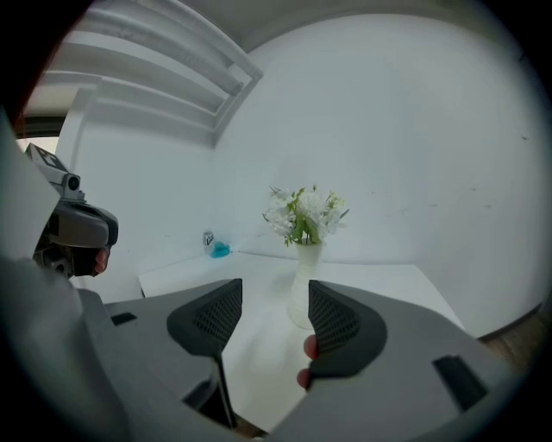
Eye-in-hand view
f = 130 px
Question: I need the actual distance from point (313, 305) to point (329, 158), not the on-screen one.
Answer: 23 in

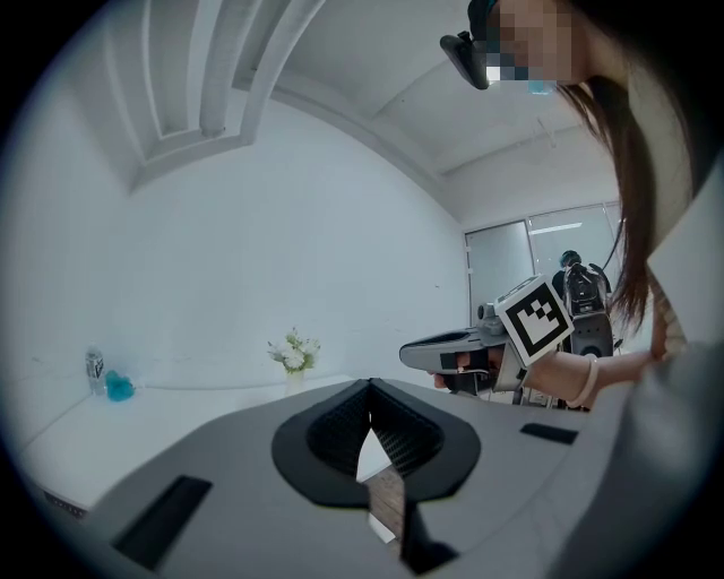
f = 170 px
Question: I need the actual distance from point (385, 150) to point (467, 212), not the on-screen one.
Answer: 54 in

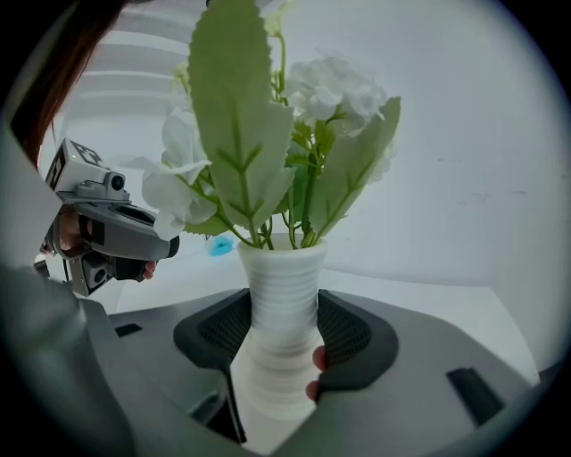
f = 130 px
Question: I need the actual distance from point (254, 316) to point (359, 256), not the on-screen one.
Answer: 14 in

